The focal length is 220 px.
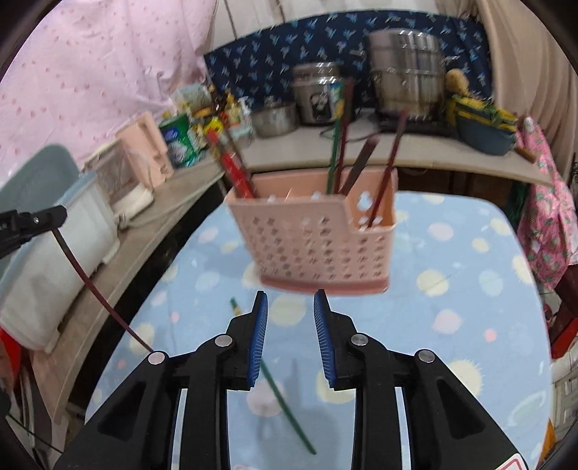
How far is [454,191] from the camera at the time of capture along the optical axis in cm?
58.3

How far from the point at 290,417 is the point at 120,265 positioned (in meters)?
0.406

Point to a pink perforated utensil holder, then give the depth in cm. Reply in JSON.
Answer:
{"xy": [318, 239], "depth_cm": 23.4}

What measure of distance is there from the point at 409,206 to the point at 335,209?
26.8 cm

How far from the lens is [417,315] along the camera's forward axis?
9.20 inches

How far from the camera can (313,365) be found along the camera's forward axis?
22.5cm

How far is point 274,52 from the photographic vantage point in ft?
2.573

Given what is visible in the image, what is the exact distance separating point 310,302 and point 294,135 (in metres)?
0.666

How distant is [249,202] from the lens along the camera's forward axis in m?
0.227

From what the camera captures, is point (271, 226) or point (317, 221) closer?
point (317, 221)

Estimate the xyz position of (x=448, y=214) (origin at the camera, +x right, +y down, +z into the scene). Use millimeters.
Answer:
(299, -54, 345)

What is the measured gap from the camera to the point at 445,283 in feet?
0.825

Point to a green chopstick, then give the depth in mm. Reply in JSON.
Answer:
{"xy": [281, 399], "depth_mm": 202}

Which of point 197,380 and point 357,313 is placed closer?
point 197,380

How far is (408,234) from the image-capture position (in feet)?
1.099

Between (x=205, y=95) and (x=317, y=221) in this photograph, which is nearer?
(x=317, y=221)

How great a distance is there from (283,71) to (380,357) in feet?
3.897

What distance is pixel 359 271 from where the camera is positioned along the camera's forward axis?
0.846ft

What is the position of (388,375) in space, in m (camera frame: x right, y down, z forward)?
(0.031, 0.041, 0.056)
